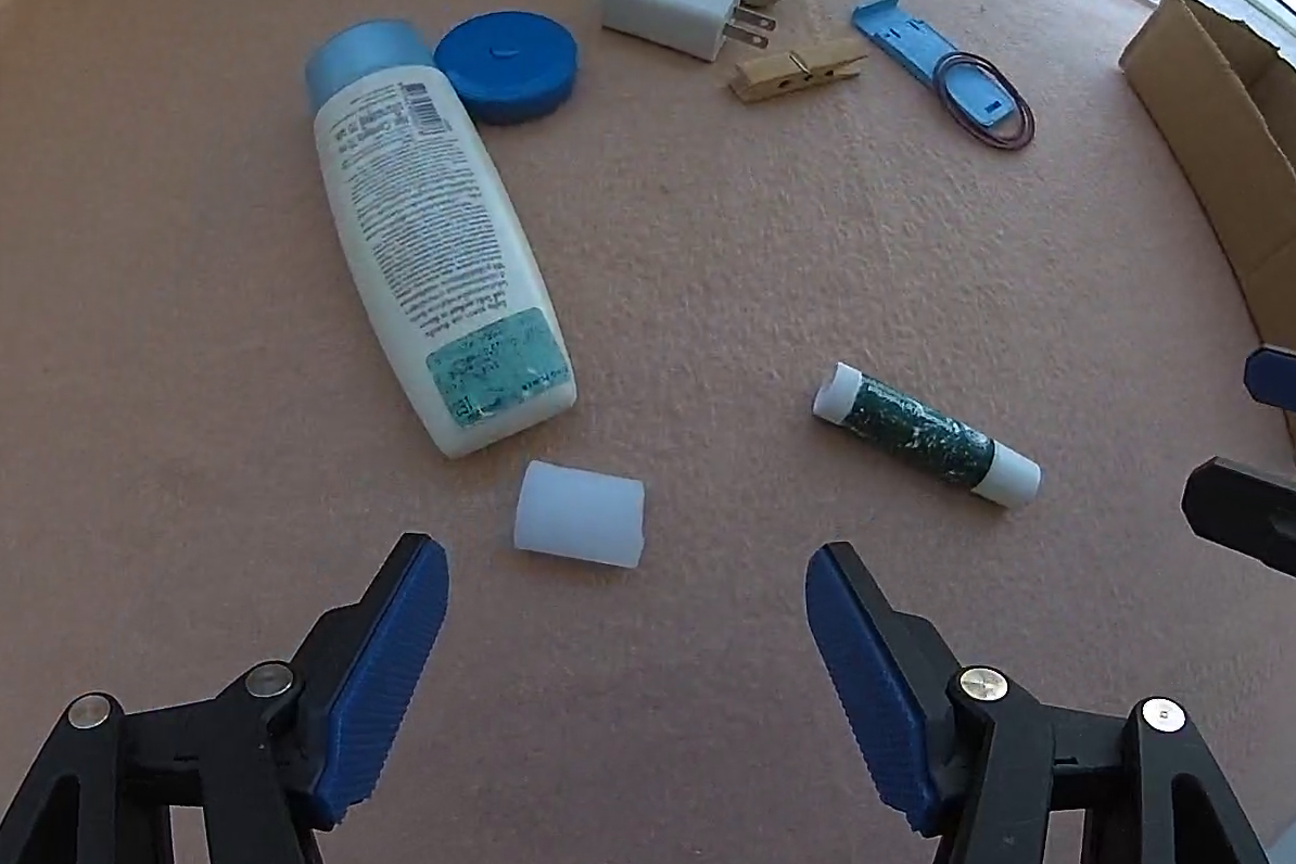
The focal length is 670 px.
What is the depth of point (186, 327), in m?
0.17
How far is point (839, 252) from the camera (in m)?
0.20
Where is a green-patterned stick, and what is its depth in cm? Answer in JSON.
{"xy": [928, 433], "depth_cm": 16.4}
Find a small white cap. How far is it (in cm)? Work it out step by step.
Pixel: (581, 515)
Edges: (517, 503), (644, 527)
Apparent size = √((644 - 517)² + (527 - 503)²) = 129 px
Physical size ≈ 3.0 cm
Distance = focal length × physical size / apparent size = 670 × 3.0 / 129 = 15.6 cm
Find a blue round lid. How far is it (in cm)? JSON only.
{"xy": [507, 66], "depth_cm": 20.3}
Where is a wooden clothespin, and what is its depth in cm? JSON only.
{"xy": [798, 75], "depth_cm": 22.1}
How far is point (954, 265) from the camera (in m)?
0.20
